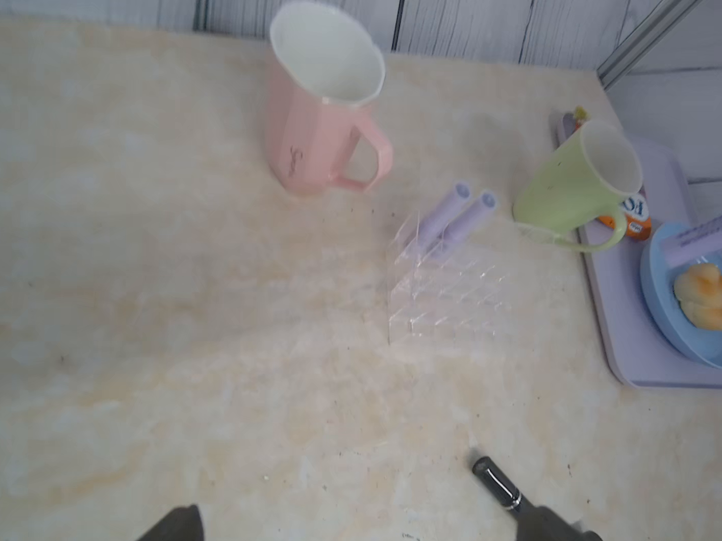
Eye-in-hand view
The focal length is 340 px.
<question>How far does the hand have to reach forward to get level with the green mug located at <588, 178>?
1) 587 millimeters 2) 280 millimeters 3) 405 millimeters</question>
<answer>2) 280 millimeters</answer>
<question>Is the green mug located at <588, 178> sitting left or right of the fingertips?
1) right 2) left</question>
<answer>1) right</answer>
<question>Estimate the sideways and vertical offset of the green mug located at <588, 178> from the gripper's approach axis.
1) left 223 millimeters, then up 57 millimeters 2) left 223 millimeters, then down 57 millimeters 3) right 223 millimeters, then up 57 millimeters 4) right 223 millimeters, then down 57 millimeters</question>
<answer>3) right 223 millimeters, then up 57 millimeters</answer>
